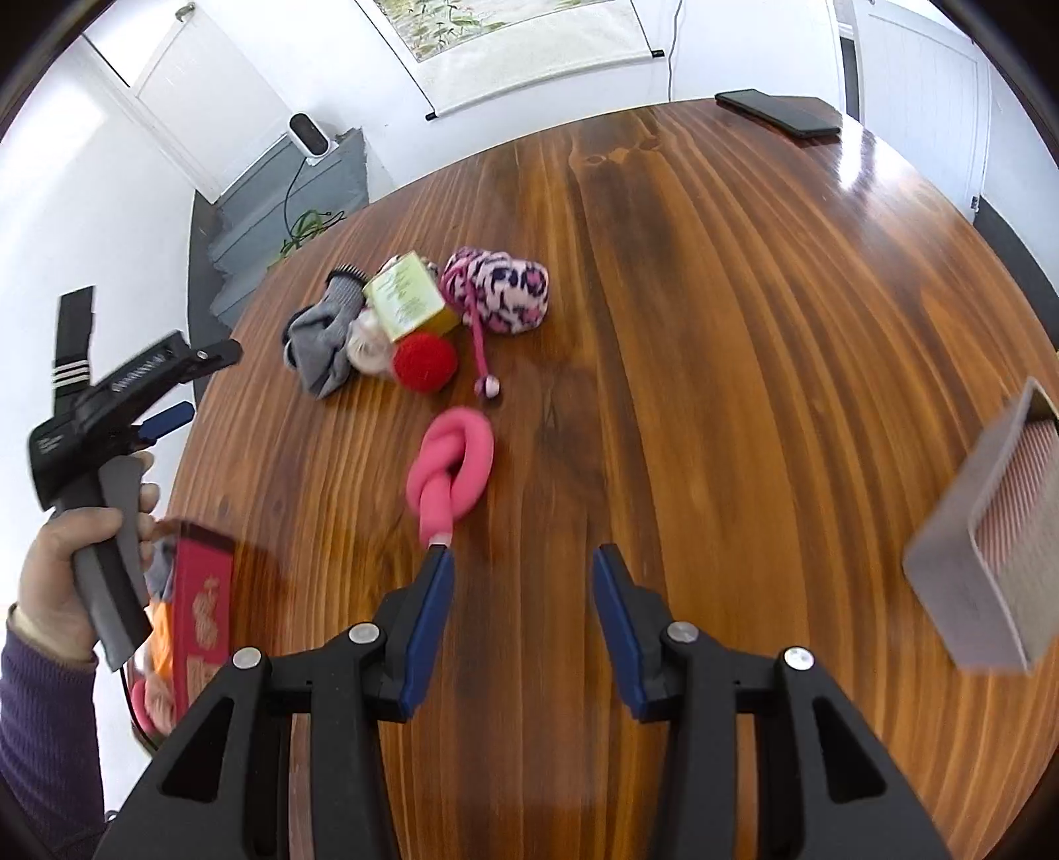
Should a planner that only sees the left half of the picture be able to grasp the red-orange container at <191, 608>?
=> yes
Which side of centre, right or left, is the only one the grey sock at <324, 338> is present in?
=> left
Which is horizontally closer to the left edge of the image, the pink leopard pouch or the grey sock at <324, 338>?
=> the grey sock
